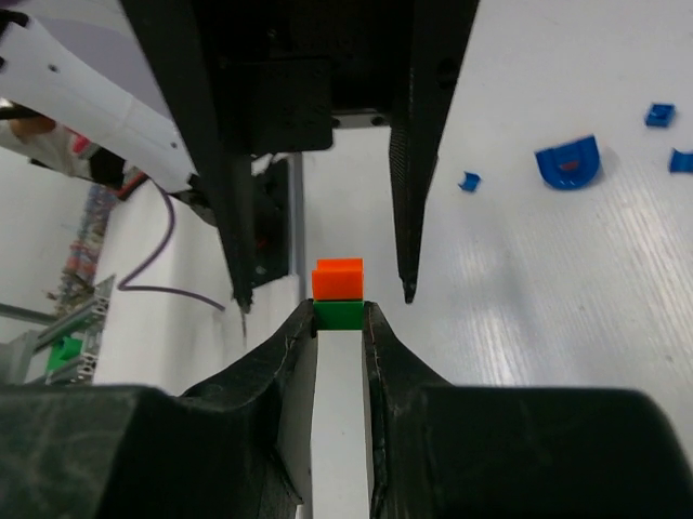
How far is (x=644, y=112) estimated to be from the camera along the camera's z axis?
0.35 metres

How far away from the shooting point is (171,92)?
5.08 inches

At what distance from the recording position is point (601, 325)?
1.025ft

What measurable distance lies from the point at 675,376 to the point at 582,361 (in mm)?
56

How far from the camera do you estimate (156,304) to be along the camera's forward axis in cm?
74.1

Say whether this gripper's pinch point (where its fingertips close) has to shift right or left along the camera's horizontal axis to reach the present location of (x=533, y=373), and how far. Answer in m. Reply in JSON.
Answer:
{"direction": "right", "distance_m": 0.144}

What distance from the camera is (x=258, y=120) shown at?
17.6 cm

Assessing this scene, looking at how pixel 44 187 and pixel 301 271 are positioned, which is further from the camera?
pixel 44 187

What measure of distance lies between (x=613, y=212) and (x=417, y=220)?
10.36 inches

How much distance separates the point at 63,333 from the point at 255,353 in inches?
41.66

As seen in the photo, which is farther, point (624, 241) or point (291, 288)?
point (291, 288)

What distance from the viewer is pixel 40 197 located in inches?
102.90

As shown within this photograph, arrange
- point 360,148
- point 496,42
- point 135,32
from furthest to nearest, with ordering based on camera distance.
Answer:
point 360,148, point 496,42, point 135,32

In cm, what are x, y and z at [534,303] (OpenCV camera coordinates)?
(14.7, 3.8, 34.8)

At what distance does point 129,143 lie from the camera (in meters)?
0.43

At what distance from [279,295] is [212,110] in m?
0.41

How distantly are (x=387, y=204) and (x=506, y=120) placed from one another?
0.501 feet

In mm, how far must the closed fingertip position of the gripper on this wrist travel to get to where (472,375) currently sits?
247

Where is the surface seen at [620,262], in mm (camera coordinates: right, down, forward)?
(202, 4, 321)

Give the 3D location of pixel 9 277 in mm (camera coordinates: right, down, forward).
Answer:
(-2010, 118, 2444)

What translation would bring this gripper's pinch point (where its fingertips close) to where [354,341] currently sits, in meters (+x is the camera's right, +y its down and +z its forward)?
(0.005, 0.069, 0.296)

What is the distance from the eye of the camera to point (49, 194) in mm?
2657

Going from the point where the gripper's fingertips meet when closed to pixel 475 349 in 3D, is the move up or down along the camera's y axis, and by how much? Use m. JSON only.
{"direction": "down", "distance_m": 0.061}

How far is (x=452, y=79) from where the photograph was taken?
13.5cm

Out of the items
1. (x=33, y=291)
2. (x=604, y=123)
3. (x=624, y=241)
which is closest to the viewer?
(x=624, y=241)

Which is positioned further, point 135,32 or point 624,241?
point 624,241
